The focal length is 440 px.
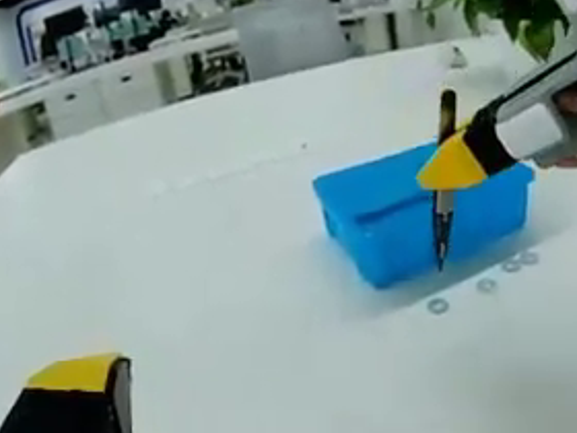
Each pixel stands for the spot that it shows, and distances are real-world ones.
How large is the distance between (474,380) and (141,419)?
0.711 feet

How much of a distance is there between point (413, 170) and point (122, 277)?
31.4 cm

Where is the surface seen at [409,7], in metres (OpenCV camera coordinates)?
(0.841, -1.511, 2.789)

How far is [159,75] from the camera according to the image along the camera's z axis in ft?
8.678

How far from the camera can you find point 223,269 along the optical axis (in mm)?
401

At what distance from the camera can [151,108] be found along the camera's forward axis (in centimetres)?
255.7

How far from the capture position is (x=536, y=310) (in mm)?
261

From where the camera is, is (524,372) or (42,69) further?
(42,69)

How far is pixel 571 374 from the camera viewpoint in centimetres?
20.8

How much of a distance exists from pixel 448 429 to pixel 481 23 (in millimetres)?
717

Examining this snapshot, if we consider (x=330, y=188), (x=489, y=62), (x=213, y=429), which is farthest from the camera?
(x=489, y=62)

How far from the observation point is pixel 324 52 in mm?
1714

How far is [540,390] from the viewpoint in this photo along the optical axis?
0.208m

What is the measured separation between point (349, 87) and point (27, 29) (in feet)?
17.800

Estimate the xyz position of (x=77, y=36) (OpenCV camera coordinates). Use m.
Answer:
(-2.703, -2.048, 4.562)

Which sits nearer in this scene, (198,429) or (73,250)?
(198,429)

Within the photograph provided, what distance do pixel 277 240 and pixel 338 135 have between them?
27.2cm

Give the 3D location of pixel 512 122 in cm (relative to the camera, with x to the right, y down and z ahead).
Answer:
(10.2, -4.2, 17.6)

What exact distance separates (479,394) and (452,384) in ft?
0.060

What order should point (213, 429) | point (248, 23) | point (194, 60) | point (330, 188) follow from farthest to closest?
point (194, 60), point (248, 23), point (330, 188), point (213, 429)

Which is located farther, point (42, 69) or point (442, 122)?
point (42, 69)

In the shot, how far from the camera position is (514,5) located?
584 mm

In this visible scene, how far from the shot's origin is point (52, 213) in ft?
2.004
